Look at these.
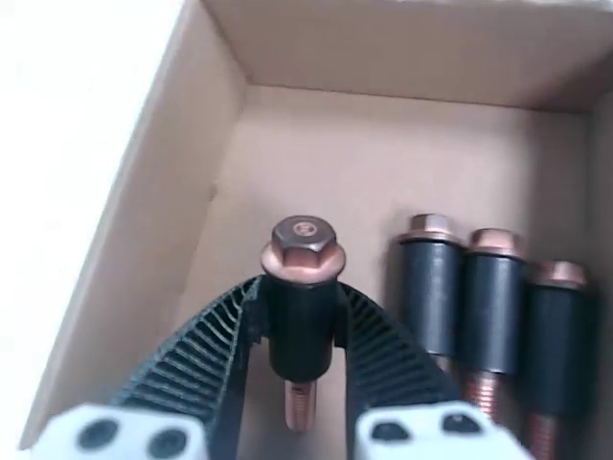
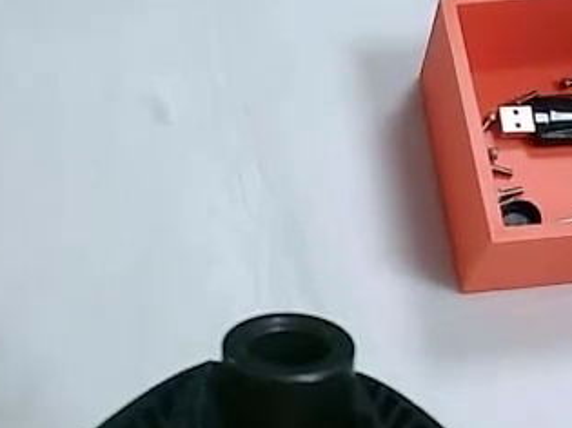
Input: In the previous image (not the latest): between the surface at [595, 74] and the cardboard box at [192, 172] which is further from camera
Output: the cardboard box at [192, 172]
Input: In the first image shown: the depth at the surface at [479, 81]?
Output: 156mm
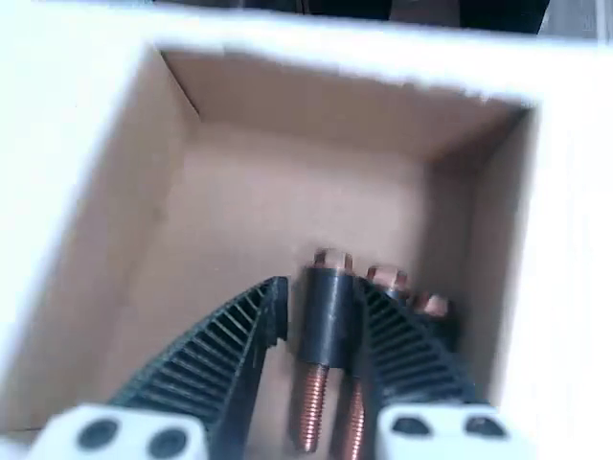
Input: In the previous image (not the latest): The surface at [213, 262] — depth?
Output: 312mm
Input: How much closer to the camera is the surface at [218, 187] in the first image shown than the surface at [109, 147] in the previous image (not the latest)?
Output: 149mm
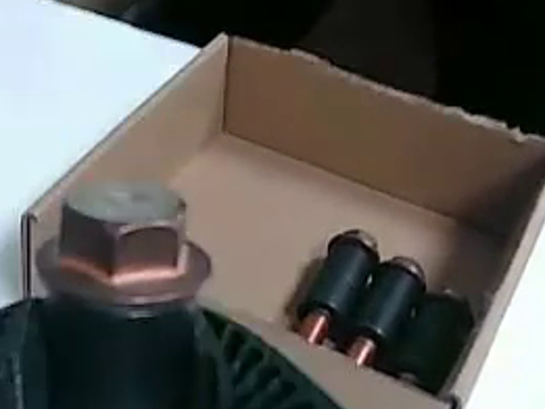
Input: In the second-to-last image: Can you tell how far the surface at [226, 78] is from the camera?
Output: 181mm
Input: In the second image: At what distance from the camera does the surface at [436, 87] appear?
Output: 322mm
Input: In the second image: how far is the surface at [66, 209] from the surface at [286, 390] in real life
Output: 225mm
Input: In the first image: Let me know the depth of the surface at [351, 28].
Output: 149mm
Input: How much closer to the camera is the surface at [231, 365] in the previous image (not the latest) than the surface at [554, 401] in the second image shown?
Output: 189mm
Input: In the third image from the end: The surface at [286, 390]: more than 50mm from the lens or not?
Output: yep
